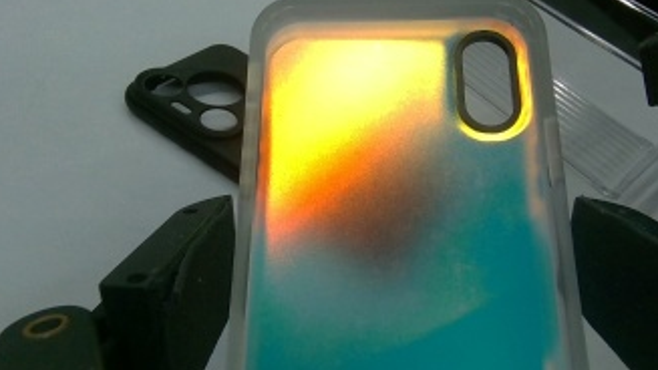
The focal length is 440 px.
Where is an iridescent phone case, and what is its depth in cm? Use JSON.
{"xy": [407, 350], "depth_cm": 7.9}
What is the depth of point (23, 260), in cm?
15.8
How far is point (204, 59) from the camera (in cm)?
24.4
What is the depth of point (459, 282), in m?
0.082
